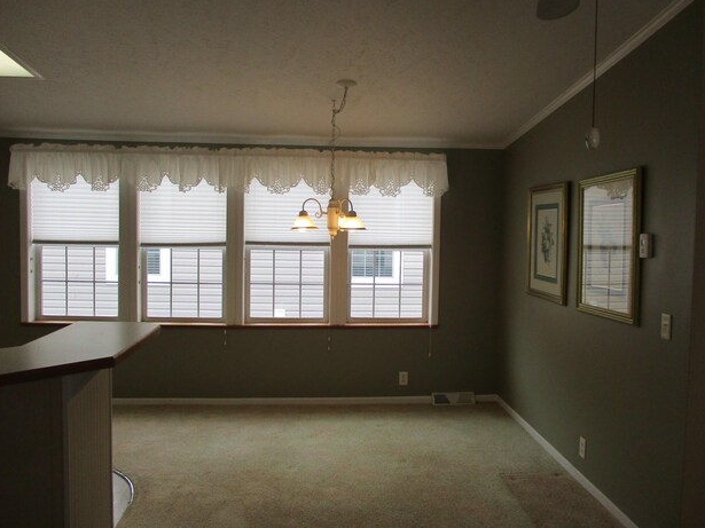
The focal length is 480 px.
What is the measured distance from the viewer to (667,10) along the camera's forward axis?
2.09 meters

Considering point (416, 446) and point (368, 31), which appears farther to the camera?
point (416, 446)

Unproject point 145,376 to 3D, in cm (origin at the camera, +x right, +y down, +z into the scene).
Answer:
(-187, 101, 431)

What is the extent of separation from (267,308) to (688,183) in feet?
10.9

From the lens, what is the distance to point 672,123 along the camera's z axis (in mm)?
2169

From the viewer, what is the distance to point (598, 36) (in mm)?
2293

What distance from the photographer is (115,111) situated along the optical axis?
357 cm

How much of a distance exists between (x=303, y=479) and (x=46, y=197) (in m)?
3.33

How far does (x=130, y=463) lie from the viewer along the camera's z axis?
320 cm

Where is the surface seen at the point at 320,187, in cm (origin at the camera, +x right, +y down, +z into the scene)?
(-28, -68, 420)

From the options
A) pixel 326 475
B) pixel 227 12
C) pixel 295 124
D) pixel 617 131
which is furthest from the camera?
pixel 295 124

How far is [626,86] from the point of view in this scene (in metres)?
2.51

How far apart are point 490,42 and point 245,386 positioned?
343 centimetres

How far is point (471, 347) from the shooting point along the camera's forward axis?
448 centimetres

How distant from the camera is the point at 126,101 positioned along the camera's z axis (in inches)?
131

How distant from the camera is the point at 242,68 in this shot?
8.82ft

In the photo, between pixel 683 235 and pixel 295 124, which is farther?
pixel 295 124

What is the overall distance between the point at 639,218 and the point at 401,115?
5.96 ft

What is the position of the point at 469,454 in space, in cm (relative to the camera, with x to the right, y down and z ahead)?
(83, 136, 340)

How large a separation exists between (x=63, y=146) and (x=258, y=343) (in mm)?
2393

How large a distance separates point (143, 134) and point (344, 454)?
3.15m

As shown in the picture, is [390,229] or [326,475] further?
[390,229]

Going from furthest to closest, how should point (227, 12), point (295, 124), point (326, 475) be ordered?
point (295, 124)
point (326, 475)
point (227, 12)
